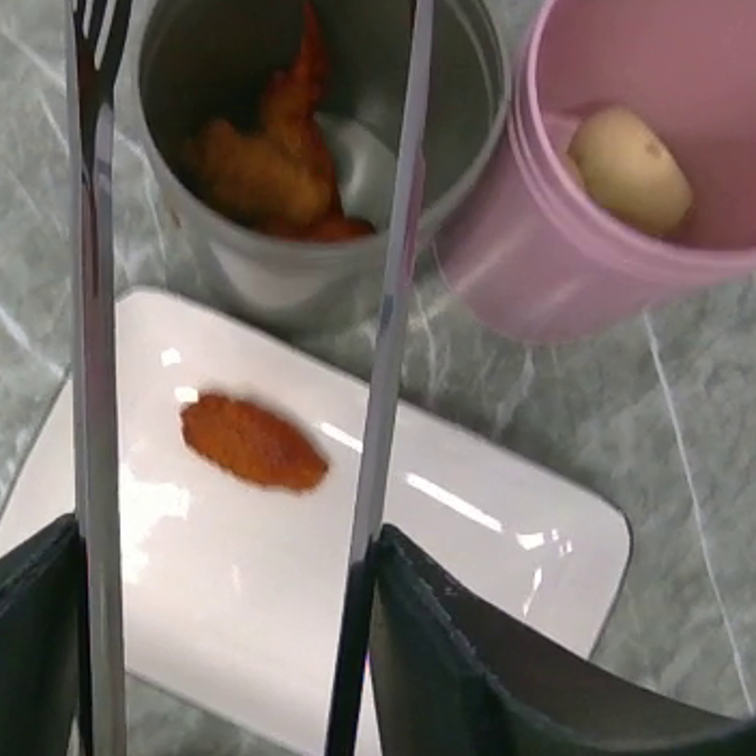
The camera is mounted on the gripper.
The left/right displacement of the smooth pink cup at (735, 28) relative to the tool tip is 15.7 cm to the right.
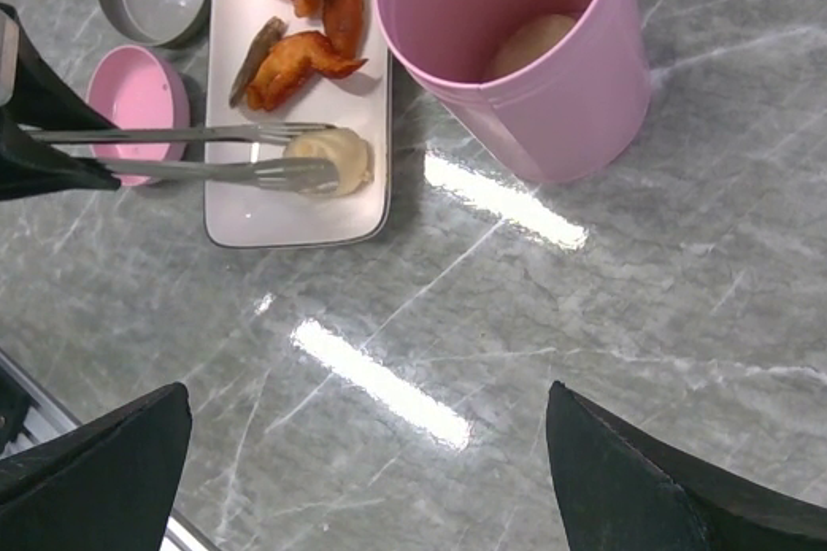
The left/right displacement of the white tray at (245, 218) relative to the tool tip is 10.3 cm to the left.
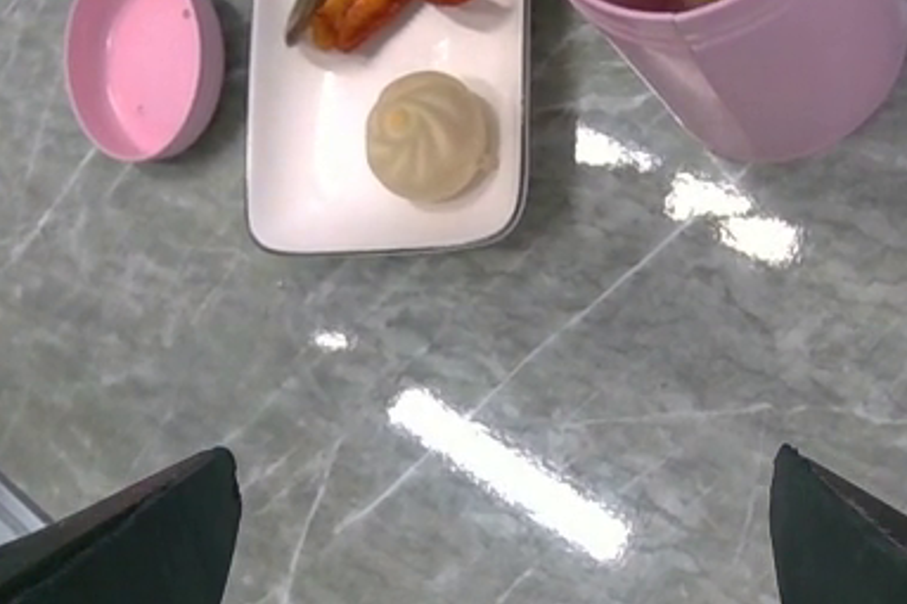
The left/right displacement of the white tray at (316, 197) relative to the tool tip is 10.6 cm to the left.
